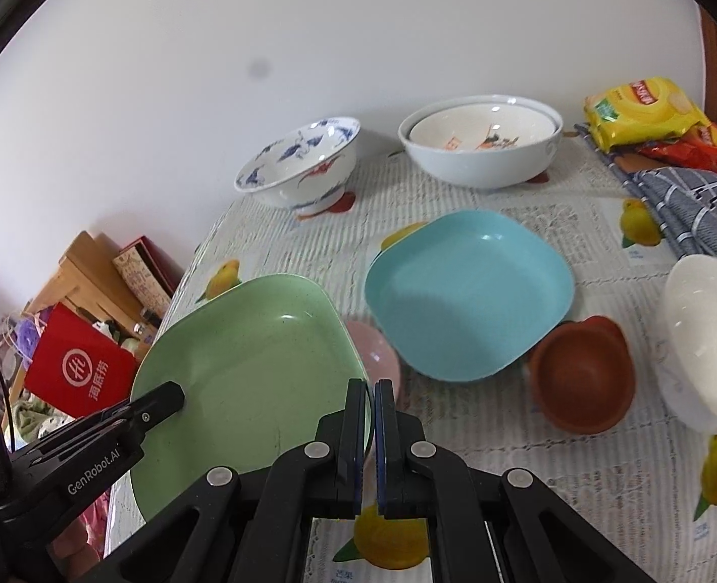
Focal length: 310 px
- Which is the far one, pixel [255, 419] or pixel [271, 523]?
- Looking at pixel [255, 419] and pixel [271, 523], the one further back is pixel [255, 419].
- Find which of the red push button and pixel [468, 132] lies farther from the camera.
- I can't answer that: there isn't a red push button in the photo.
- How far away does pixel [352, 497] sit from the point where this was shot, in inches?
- From where the picture was taken, pixel [352, 497] is about 2.5 inches away.
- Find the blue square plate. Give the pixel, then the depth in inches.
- [469, 294], 9.2 inches
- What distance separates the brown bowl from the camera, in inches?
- Along the camera's viewing axis, the brown bowl is 6.0 inches out.
